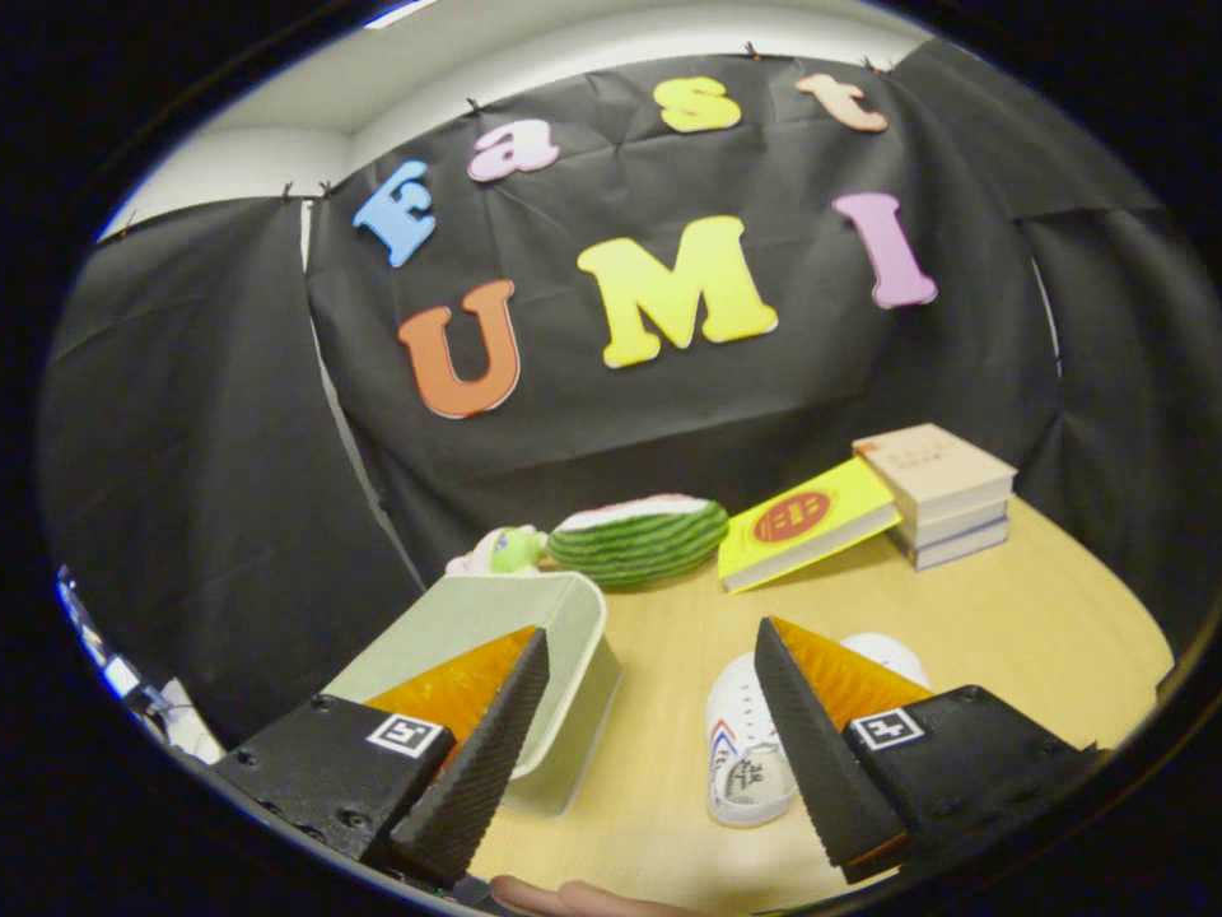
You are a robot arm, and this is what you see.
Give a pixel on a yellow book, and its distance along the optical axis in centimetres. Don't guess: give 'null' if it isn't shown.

(802, 520), 57.0 centimeters

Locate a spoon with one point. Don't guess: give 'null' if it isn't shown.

null

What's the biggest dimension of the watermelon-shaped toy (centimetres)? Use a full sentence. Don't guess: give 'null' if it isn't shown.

The actual length of the watermelon-shaped toy is close to 28.7 centimeters.

